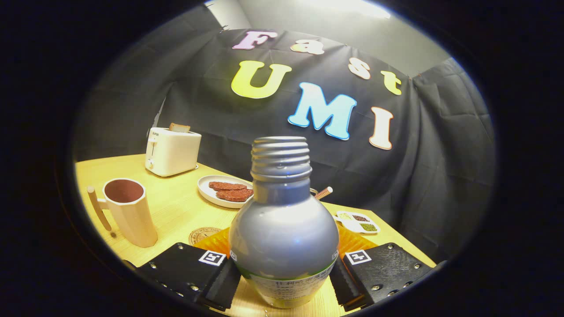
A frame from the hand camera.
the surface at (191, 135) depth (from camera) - 45.0 cm.
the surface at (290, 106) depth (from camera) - 70.2 cm.
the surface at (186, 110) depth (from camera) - 68.9 cm.
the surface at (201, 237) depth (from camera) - 17.9 cm.
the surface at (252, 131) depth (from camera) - 70.7 cm.
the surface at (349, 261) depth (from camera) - 6.0 cm.
